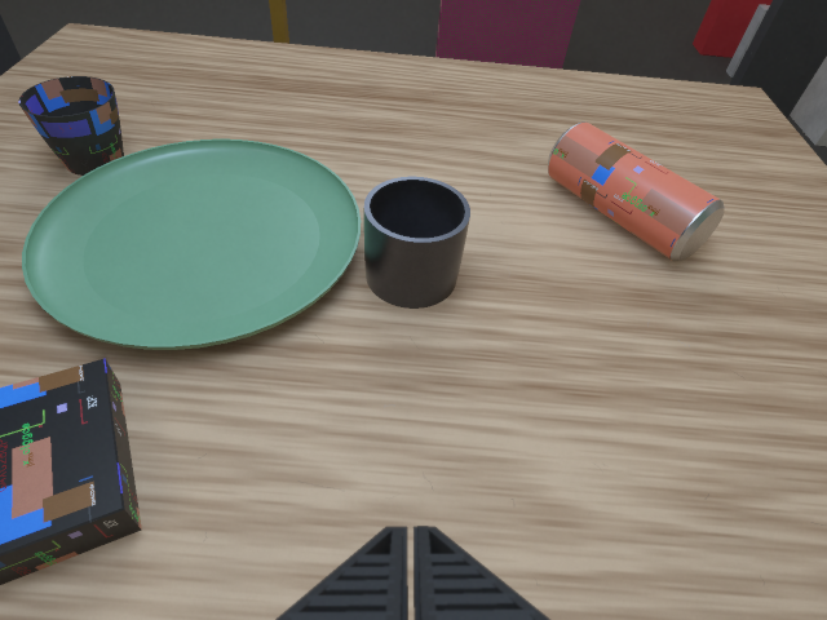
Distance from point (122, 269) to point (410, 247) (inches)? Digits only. 8
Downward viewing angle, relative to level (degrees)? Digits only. 48
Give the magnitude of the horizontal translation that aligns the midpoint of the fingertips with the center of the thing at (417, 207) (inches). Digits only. 10
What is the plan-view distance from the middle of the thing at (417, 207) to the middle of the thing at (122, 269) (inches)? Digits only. 6
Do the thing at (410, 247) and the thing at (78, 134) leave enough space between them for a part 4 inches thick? Yes
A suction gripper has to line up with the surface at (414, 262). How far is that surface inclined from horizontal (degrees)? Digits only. 90
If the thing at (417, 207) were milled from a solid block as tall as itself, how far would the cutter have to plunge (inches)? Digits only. 2
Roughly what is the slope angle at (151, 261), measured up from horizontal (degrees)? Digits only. 0
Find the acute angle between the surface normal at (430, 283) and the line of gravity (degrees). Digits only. 89
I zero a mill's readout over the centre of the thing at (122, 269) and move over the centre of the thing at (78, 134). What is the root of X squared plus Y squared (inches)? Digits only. 6
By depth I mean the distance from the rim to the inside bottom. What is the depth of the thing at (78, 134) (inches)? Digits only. 2
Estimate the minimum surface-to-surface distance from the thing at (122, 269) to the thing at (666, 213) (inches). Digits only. 7
